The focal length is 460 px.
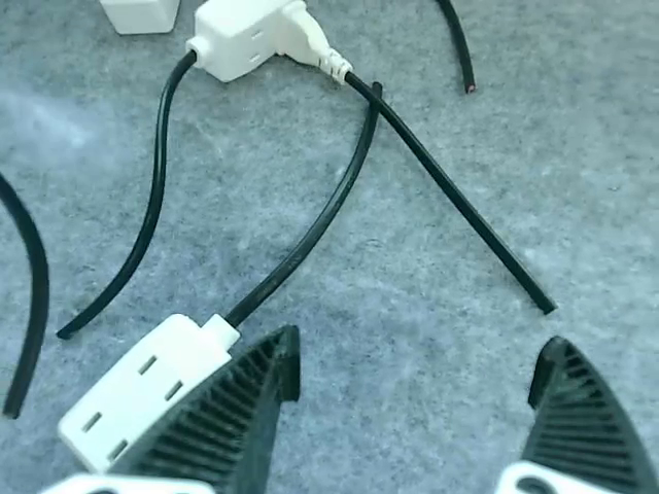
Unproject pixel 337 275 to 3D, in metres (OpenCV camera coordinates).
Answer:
(-0.002, 0.011, 0.176)

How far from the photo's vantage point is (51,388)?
16.5cm

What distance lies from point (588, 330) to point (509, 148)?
0.079 meters

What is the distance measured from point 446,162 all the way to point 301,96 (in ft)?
0.241

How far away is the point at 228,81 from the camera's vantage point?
208 mm

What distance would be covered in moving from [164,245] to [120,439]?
0.075 metres

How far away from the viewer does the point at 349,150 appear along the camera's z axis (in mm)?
199

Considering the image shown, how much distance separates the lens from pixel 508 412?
15.3 cm

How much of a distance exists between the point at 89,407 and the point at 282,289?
71 mm

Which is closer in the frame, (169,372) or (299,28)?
(169,372)

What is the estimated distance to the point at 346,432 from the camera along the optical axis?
0.154m

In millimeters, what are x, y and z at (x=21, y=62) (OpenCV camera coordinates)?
(-161, -93, 233)

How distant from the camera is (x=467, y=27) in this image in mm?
227

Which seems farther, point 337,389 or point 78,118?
point 78,118

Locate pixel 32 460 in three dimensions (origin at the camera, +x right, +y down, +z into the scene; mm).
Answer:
(-104, 72, 156)

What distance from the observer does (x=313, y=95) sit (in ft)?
0.701

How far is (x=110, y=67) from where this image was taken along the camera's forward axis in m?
0.228

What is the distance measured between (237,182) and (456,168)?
0.301 ft

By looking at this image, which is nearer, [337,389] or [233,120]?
[337,389]

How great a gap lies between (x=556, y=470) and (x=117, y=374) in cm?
12.5

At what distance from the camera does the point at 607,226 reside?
0.178m
